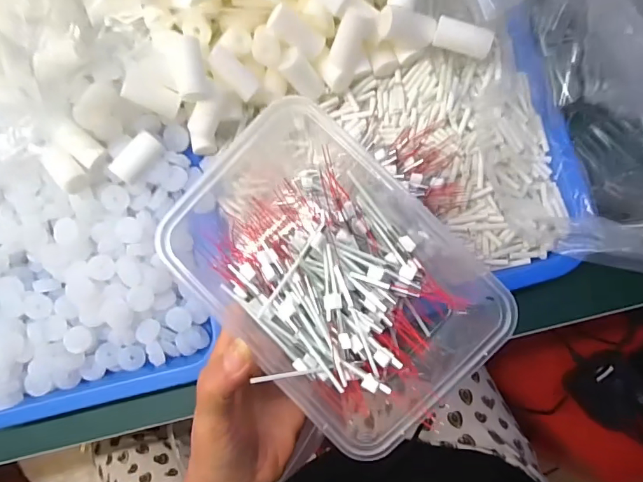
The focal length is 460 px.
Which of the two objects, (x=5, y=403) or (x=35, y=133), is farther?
(x=5, y=403)

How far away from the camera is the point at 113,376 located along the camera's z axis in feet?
1.279

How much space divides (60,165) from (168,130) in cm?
8.4

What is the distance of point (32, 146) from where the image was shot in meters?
0.345

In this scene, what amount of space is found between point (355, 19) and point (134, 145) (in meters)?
0.185

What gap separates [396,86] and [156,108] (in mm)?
190

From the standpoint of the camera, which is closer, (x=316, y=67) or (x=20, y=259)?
(x=316, y=67)

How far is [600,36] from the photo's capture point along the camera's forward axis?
34.2 centimetres

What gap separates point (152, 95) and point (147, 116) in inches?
0.89

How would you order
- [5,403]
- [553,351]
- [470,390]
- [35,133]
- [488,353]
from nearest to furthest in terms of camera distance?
[488,353] < [35,133] < [5,403] < [470,390] < [553,351]

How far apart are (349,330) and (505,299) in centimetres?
8.2

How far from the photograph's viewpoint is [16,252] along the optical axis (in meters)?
0.393

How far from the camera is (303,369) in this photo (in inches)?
9.44

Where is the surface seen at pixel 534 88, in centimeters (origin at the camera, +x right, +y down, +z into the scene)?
(17.4, -12.2, 37.8)

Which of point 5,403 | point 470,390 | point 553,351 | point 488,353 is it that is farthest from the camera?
point 553,351

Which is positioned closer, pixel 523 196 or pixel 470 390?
pixel 523 196

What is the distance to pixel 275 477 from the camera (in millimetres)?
282

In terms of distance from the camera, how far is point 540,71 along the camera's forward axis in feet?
1.213

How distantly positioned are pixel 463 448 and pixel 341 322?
312mm

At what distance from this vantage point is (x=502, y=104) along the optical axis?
36.7 centimetres

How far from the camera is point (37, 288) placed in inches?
15.58

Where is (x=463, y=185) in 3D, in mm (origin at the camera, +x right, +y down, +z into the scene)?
(113, -42, 362)

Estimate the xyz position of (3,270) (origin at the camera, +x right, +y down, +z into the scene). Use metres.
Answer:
(-0.267, 0.027, 0.393)
